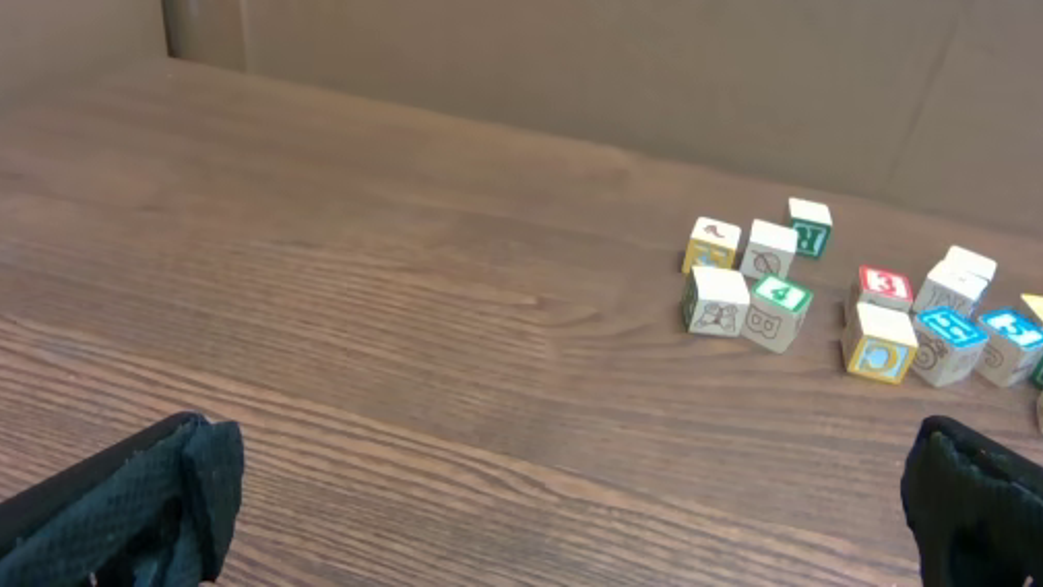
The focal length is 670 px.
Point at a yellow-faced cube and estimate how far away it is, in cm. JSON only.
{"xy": [878, 342], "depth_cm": 37.2}
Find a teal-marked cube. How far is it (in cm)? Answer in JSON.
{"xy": [808, 213], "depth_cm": 48.9}
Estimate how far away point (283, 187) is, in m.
0.492
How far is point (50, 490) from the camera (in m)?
0.068
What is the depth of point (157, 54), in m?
0.747
